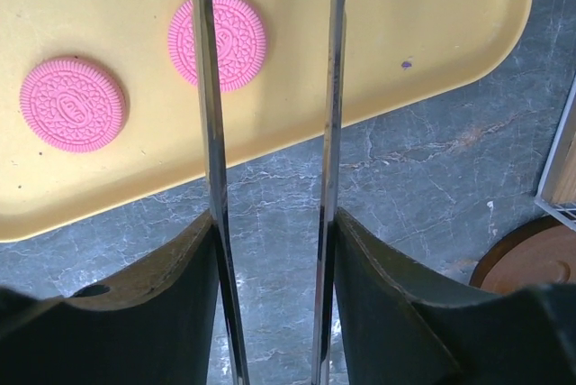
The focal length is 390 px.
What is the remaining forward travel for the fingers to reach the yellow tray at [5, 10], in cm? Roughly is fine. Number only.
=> 7
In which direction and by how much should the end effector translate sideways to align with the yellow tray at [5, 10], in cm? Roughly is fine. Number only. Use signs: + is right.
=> -11
